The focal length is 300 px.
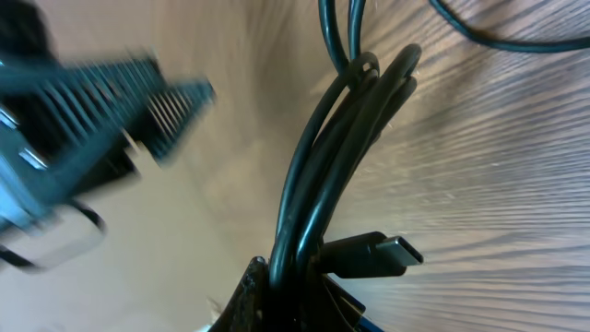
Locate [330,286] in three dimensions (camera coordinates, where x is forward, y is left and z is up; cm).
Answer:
(7.4, -0.9, -3.0)

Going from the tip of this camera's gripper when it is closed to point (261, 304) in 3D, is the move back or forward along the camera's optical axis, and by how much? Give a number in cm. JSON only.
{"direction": "back", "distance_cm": 2.9}

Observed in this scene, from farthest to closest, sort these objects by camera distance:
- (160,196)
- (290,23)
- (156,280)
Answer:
(160,196) > (156,280) > (290,23)

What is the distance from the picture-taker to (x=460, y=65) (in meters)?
0.18

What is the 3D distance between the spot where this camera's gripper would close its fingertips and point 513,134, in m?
0.16

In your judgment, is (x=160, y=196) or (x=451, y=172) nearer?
(x=451, y=172)

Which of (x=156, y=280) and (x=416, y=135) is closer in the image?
(x=416, y=135)

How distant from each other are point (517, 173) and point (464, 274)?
10.0 cm

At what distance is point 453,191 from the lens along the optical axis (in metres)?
0.21

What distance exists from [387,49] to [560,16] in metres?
0.10

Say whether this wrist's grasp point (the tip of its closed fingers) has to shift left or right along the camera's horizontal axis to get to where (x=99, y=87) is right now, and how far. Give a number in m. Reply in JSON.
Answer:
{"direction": "left", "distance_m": 0.091}

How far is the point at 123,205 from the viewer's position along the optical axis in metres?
0.81

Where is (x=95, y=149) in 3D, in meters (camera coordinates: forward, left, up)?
(0.140, 0.093, 0.007)

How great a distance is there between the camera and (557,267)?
17.8 centimetres

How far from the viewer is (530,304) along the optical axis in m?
0.20

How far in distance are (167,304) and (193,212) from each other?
25.5 centimetres

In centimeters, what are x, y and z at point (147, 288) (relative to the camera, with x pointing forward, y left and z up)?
(79.0, 38.4, -32.9)

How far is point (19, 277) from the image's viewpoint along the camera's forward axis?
67.4cm

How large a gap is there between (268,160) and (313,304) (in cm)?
38.3

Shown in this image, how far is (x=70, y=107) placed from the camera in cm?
13.6

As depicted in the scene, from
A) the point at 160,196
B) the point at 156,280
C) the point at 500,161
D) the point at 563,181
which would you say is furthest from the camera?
the point at 160,196

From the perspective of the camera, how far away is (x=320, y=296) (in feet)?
0.22

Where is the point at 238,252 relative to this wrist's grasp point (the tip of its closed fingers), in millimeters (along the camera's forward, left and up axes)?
(723, 147, -204)

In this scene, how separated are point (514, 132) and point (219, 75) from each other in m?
0.41

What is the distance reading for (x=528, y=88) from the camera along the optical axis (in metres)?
0.16

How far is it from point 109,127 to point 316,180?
113 mm

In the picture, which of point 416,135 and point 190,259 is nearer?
point 416,135
